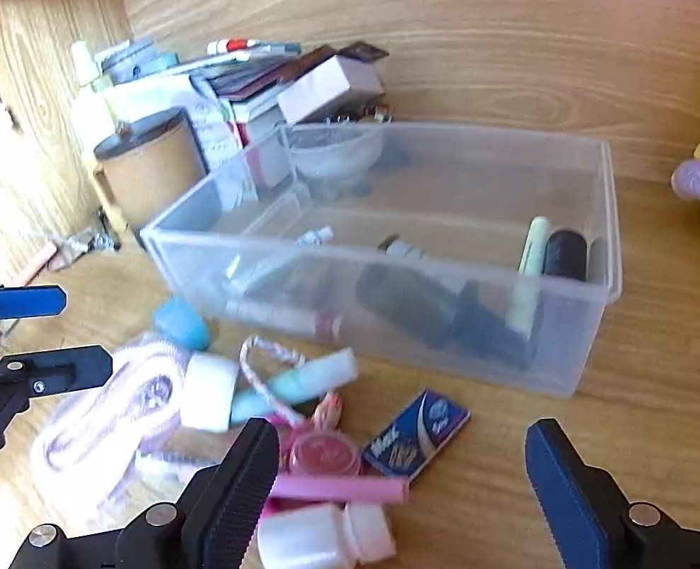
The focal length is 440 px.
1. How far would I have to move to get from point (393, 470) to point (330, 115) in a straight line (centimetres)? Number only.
31.9
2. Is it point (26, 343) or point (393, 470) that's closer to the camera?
point (393, 470)
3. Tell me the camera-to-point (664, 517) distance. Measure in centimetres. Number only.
5.8
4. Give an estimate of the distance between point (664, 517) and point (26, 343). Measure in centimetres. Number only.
46.1
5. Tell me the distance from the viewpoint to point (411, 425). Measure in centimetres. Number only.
19.3
